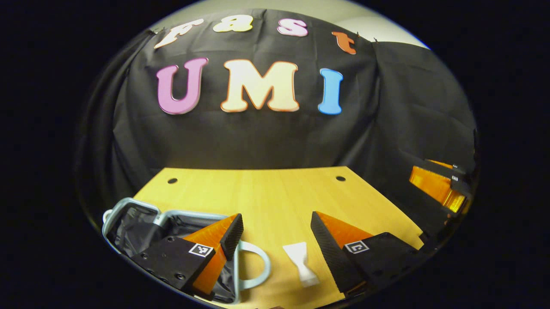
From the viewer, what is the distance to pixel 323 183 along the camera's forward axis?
0.591 m

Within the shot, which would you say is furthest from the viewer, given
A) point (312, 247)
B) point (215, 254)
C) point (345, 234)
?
point (312, 247)

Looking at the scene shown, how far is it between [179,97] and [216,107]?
20.5cm

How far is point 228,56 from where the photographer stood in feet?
1.412

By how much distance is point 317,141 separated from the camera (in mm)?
711

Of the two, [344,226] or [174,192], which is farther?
[174,192]

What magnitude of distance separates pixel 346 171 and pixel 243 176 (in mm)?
562

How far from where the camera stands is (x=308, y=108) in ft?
2.020

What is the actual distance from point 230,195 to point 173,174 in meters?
0.384

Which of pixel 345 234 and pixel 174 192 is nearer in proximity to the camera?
pixel 345 234

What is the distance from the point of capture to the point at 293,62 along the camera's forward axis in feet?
1.645

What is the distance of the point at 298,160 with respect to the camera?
2.468 ft

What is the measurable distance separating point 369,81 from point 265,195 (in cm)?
96.2

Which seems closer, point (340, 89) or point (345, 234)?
point (345, 234)

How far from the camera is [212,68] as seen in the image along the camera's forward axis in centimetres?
44.5

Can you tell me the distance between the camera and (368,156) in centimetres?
84.6

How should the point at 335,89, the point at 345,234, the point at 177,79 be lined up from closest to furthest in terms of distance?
the point at 345,234 < the point at 177,79 < the point at 335,89

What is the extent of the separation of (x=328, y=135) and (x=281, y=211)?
51.5 cm

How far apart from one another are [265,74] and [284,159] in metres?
0.498

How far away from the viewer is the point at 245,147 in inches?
25.97

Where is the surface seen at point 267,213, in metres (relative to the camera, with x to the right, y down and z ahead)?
(-0.024, 0.210, 0.411)

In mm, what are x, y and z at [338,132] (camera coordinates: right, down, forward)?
(358, -149, 707)

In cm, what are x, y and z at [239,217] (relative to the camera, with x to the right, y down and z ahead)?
(-3.8, 7.4, 13.0)
